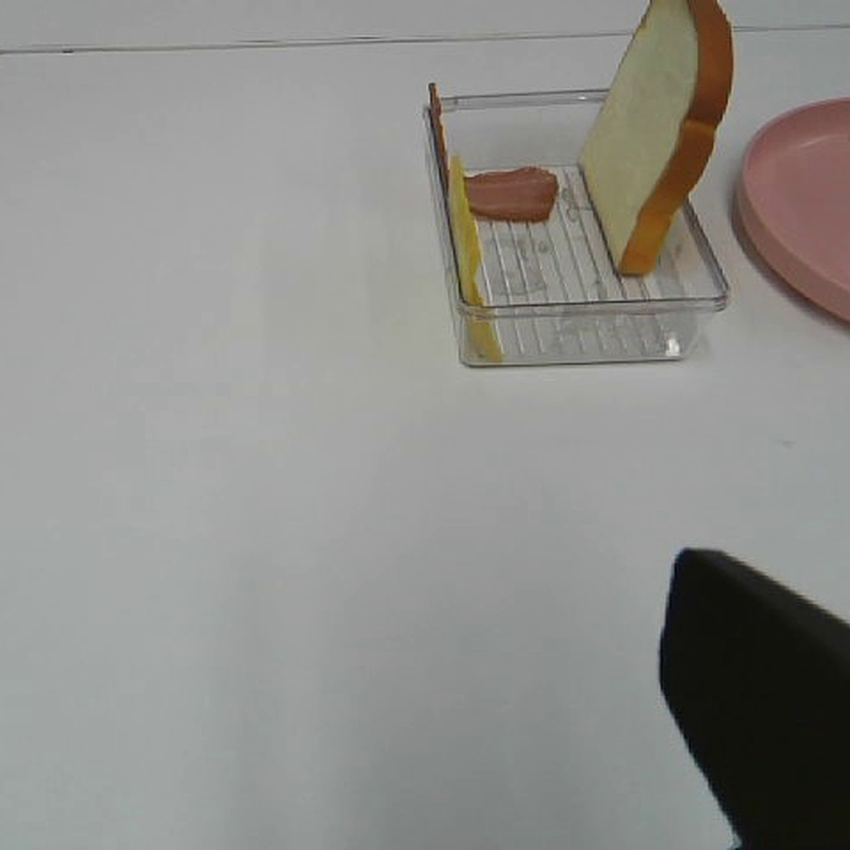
If I want the fingers aimed exactly at the bread slice seen at 647,149, how do I shift them without going forward?
[a] 18.7 cm right, then 2.3 cm down [b] 18.7 cm left, then 2.3 cm up [c] 18.7 cm left, then 2.3 cm down [d] 18.7 cm right, then 2.3 cm up

d

How far is the bread slice seen at 647,149 beyond where the jaws currently end, along the gripper axis?
[a] 17.8 cm [b] 8.2 cm [c] 38.7 cm

c

